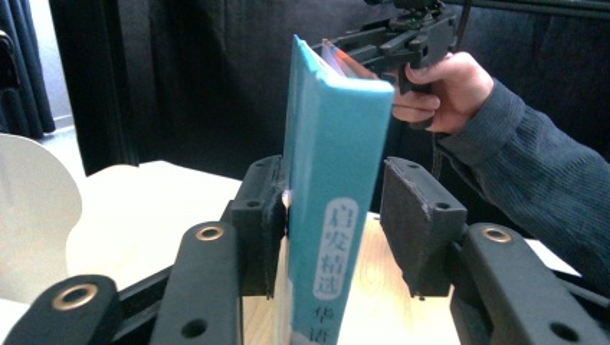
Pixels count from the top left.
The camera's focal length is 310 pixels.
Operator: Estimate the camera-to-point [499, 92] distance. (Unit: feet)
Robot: 1.0 ft
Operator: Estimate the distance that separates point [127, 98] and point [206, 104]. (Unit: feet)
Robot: 1.1 ft
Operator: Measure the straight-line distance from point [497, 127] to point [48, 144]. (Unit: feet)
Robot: 8.1 ft
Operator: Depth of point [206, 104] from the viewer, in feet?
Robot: 4.4 ft
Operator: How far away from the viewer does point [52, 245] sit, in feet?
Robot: 0.8 ft
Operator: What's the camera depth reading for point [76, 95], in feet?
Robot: 4.2 ft
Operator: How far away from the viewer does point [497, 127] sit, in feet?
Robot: 1.0 ft
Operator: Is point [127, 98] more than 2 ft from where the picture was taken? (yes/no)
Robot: yes
